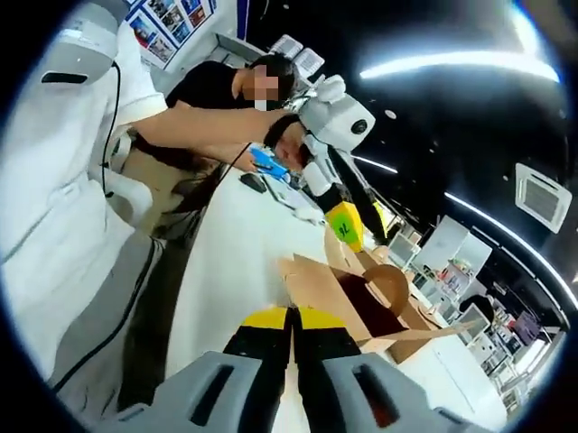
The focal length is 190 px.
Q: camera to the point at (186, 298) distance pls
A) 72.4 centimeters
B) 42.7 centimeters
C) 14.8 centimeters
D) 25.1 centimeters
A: C
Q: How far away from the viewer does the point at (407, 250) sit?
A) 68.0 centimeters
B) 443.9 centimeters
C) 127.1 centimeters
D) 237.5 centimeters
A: D
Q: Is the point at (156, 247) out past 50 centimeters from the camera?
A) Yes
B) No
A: B
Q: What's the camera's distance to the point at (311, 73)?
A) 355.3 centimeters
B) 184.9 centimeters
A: B
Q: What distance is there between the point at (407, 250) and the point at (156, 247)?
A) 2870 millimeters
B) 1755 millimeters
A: A
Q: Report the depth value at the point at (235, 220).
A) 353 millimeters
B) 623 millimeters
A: A
